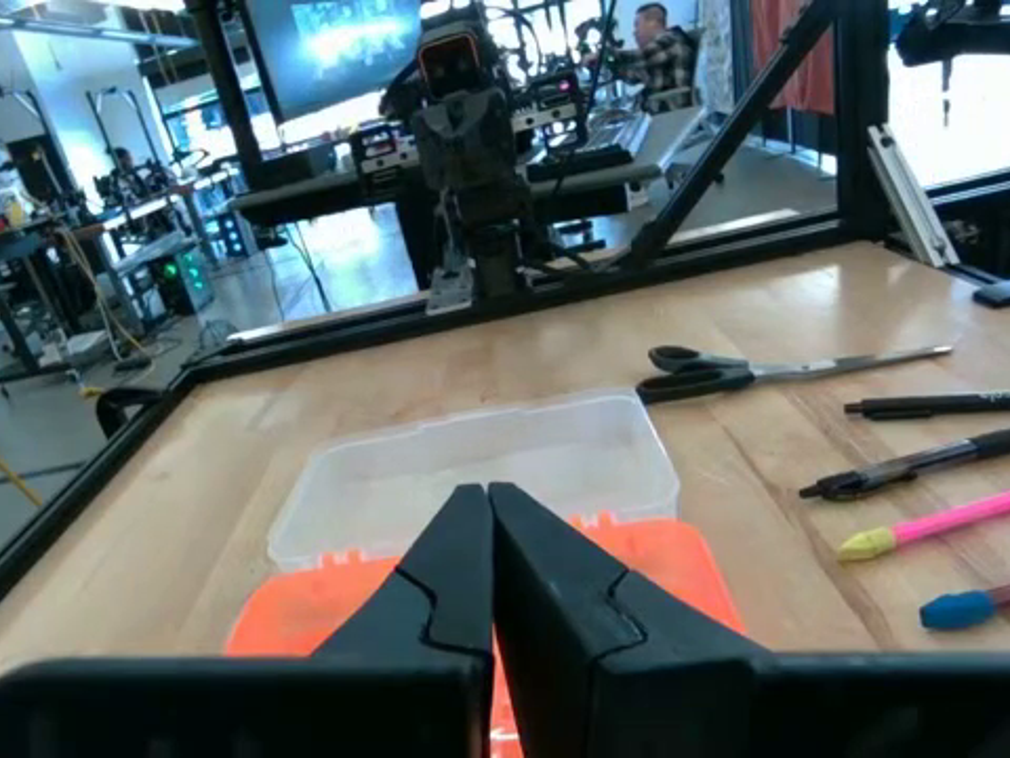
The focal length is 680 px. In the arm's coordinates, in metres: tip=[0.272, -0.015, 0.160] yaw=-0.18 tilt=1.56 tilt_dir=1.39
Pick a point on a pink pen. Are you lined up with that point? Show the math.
Pink pen: at (872, 544)
Spot straight below the gripper: below the image
Gap right in the image ≈ 0.166 m
Gap up in the image ≈ 0.171 m
Image right, in the arm's axes = (cos(yaw), sin(yaw)) = (cos(-0.18), sin(-0.18)) = (0.984, -0.179)
Image up, in the arm's axes = (-sin(yaw), cos(yaw)) = (0.179, 0.984)
Move = gap right · image right + gap up · image up = 0.166 · (0.984, -0.179) + 0.171 · (0.179, 0.984) = (0.194, 0.139) m
Target = tip + move = (0.272, -0.015) + (0.194, 0.139) = (0.466, 0.124) m
Length of the move = √(0.194² + 0.139²) = 0.239 m
Lined up (within 0.02 m)? 0.239 ≥ 0.02, so no
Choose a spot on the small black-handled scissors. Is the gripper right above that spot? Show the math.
Small black-handled scissors: at (703, 375)
Spot straight below the gripper: below the image
Gap right in the image ≈ 0.166 m
Gap up in the image ≈ 0.368 m
Image right, in the arm's axes = (cos(yaw), sin(yaw)) = (cos(-0.18), sin(-0.18)) = (0.984, -0.179)
Image up, in the arm's axes = (-sin(yaw), cos(yaw)) = (0.179, 0.984)
Move = gap right · image right + gap up · image up = 0.166 · (0.984, -0.179) + 0.368 · (0.179, 0.984) = (0.229, 0.332) m
Target = tip + move = (0.272, -0.015) + (0.229, 0.332) = (0.501, 0.317) m
Length of the move = √(0.229² + 0.332²) = 0.403 m
Lined up (within 0.02 m)? 0.403 ≥ 0.02, so no
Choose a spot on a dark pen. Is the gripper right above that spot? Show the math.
Dark pen: at (849, 485)
Spot straight below the gripper: below the image
Gap right in the image ≈ 0.180 m
Gap up in the image ≈ 0.215 m
Image right, in the arm's axes = (cos(yaw), sin(yaw)) = (cos(-0.18), sin(-0.18)) = (0.984, -0.179)
Image up, in the arm's axes = (-sin(yaw), cos(yaw)) = (0.179, 0.984)
Move = gap right · image right + gap up · image up = 0.180 · (0.984, -0.179) + 0.215 · (0.179, 0.984) = (0.216, 0.179) m
Target = tip + move = (0.272, -0.015) + (0.216, 0.179) = (0.488, 0.164) m
Length of the move = √(0.216² + 0.179²) = 0.281 m
Lined up (within 0.02 m)? 0.281 ≥ 0.02, so no
